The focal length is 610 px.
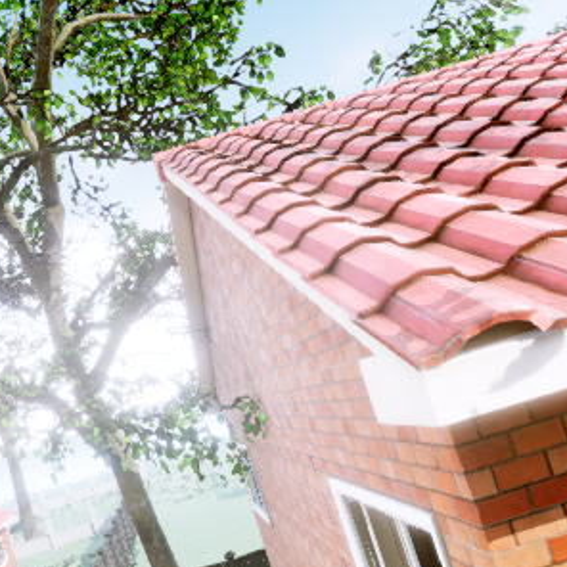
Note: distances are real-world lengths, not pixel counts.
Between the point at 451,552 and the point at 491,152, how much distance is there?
8.76 ft

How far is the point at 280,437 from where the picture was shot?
6.99m

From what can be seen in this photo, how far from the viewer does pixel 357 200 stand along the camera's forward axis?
419 centimetres

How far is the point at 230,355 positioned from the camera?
29.4 feet

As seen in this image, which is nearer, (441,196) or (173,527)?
(441,196)

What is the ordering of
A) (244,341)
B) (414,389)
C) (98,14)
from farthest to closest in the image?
(98,14)
(244,341)
(414,389)

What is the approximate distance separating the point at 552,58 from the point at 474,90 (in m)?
1.10

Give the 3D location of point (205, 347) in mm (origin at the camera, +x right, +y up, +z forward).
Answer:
(-1475, -1212, 11314)

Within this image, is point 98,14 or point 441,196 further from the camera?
point 98,14

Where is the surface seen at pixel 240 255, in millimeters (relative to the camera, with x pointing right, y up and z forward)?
(-470, 258, 6306)

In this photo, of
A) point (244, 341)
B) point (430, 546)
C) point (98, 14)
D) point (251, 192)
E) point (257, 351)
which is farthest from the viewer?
point (98, 14)

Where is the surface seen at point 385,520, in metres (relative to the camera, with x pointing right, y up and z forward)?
(0.91, -2.17, 5.66)

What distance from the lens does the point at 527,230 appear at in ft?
9.66

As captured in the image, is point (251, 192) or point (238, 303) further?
point (238, 303)

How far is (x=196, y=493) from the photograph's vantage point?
47.2 metres

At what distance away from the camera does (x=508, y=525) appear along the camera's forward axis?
2.89m

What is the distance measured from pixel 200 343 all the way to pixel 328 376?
22.7ft

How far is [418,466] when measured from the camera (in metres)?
3.37

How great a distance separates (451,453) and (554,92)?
12.6 ft

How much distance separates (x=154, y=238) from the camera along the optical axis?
15486mm

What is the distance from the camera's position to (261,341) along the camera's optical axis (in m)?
6.50

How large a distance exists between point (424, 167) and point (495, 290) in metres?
1.92

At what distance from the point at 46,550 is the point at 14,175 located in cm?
3555
